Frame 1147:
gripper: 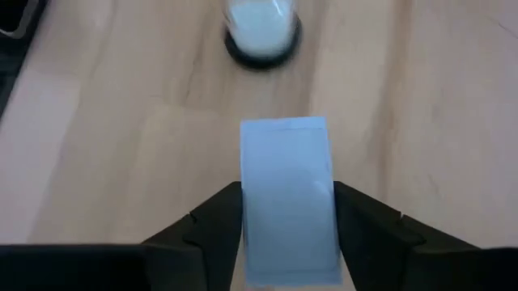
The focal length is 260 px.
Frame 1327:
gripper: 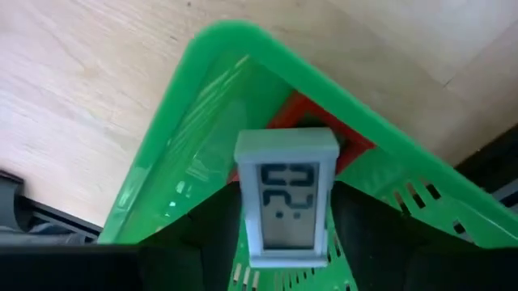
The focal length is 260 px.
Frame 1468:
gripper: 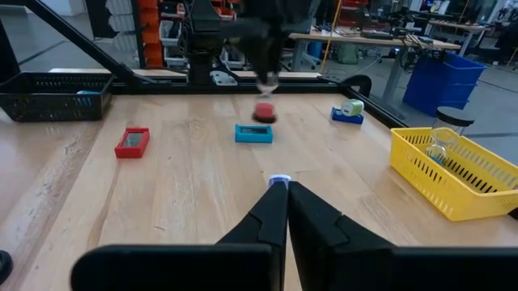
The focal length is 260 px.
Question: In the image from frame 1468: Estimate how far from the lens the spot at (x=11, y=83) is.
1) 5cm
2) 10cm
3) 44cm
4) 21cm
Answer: 3) 44cm

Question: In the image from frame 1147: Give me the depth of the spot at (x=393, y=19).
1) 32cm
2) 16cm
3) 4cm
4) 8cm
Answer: 2) 16cm

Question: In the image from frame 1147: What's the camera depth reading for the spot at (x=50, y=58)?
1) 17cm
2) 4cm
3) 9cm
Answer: 1) 17cm

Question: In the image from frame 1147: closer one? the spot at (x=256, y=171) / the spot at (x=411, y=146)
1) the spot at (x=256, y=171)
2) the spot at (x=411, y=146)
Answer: 1) the spot at (x=256, y=171)

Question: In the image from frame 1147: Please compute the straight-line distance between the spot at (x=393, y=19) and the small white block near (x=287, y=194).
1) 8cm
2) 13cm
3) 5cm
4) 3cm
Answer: 2) 13cm

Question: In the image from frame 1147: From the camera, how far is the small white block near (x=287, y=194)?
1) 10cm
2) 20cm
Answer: 1) 10cm

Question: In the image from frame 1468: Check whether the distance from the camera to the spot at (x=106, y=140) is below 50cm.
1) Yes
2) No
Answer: 1) Yes

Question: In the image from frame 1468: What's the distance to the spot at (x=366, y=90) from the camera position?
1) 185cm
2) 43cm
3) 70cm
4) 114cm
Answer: 3) 70cm

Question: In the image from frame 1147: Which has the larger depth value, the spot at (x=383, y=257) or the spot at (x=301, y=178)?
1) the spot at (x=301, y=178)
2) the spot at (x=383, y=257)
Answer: 1) the spot at (x=301, y=178)

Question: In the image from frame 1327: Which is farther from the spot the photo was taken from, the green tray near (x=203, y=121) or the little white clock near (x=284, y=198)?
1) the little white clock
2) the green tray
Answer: 2) the green tray

